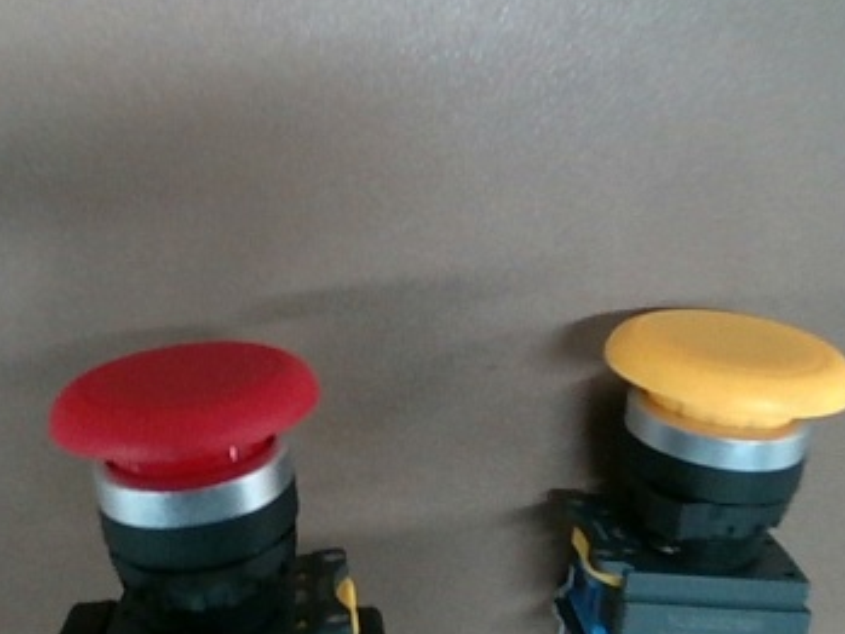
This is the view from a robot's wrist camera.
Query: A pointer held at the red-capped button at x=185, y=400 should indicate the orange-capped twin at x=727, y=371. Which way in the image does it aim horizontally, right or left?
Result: right
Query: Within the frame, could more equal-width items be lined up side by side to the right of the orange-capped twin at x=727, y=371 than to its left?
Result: no
